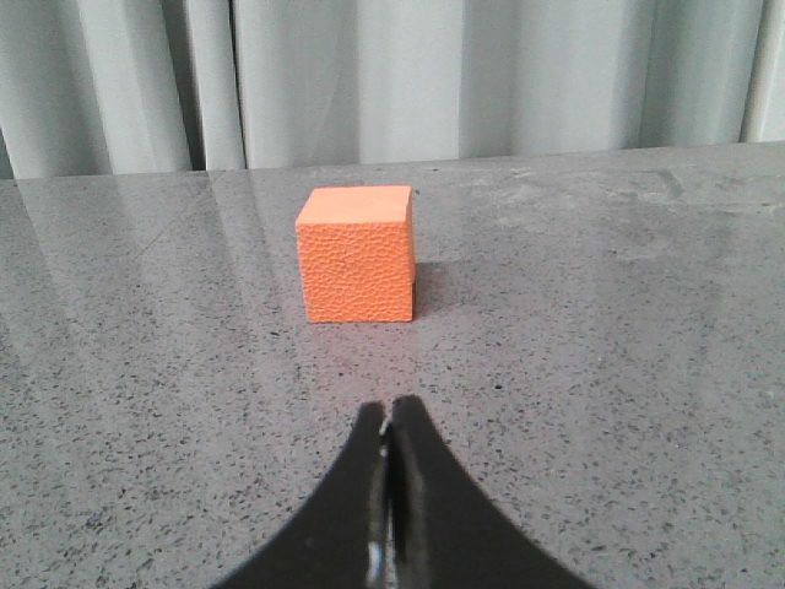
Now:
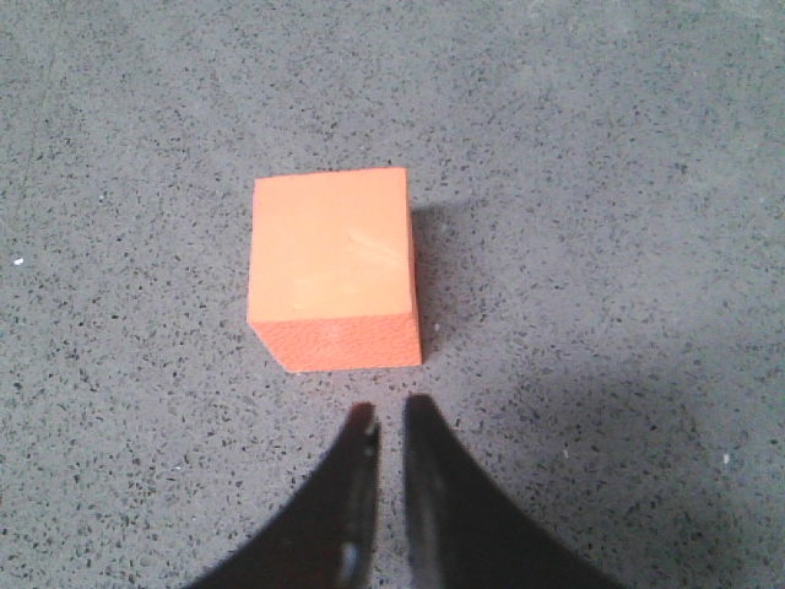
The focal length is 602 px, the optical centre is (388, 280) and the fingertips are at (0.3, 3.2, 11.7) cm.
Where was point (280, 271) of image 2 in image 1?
[322, 209]
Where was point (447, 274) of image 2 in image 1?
[437, 287]
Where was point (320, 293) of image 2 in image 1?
[347, 215]
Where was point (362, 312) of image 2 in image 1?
[372, 220]
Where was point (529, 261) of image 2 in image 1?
[499, 283]
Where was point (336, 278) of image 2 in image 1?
[359, 211]
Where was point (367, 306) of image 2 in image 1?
[376, 218]
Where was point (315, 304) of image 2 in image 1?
[342, 218]
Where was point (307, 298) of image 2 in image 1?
[338, 216]
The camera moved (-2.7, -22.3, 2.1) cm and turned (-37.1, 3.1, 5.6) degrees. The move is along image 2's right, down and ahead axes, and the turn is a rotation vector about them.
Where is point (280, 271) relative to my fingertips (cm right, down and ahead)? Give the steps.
Match in image 1: (322, 209)
Lens distortion: small
With the camera's turn undone = (322, 209) rotated by (37.1, -3.1, -5.6) degrees = (223, -287)
Parallax in y = -287 - 271 = -558 px
Pixels from centre = -287 - 280 = -567 px
Depth = (focal length * move down - pixels from centre * move ahead) / parallax = (602 * (-22.3) - (-567) * 2.1) / (-558) = (-13424.6 - (-1190.7)) / (-558) = -12233.9 / (-558) = 21.9 cm
Right of the camera = (x - centre x) * depth / focal length = (280 - 388) * 21.9 / 602 = -3.9 cm
Down from the camera = (y - centre y) * depth / focal length = (271 - 280) * 21.9 / 602 = -0.3 cm
Offset = (right, down, depth) - fingertips = (-3.9, -0.3, 21.9) - (0.3, 3.2, 11.7) = (-4.2, -3.5, 10.2) cm
Between the fingers? no
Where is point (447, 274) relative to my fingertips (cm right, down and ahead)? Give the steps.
Match in image 1: (437, 287)
Lens distortion: small
With the camera's turn undone = (437, 287) rotated by (37.1, -3.1, -5.6) degrees = (389, -168)
Parallax in y = -168 - 274 = -442 px
Pixels from centre = -168 - 280 = -448 px
Depth = (focal length * move down - pixels from centre * move ahead) / parallax = (602 * (-22.3) - (-448) * 2.1) / (-442) = (-13424.6 - (-940.8)) / (-442) = -12483.8 / (-442) = 28.2 cm
Right of the camera = (x - centre x) * depth / focal length = (447 - 388) * 28.2 / 602 = 2.8 cm
Down from the camera = (y - centre y) * depth / focal length = (274 - 280) * 28.2 / 602 = -0.3 cm
Offset = (right, down, depth) - fingertips = (2.8, -0.3, 28.2) - (0.3, 3.2, 11.7) = (2.5, -3.5, 16.5) cm
Between the fingers? no
